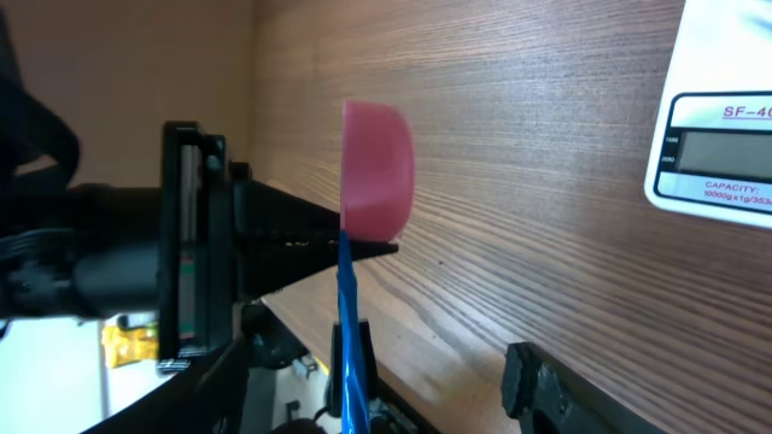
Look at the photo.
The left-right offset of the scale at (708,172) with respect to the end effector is 0.166 meters to the right.
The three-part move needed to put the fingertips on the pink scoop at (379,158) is 0.002 meters to the left, 0.024 meters up and 0.092 meters forward.
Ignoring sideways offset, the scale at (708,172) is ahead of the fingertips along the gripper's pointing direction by 0.118 meters.
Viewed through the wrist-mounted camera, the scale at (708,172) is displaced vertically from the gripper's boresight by 0.009 meters up.
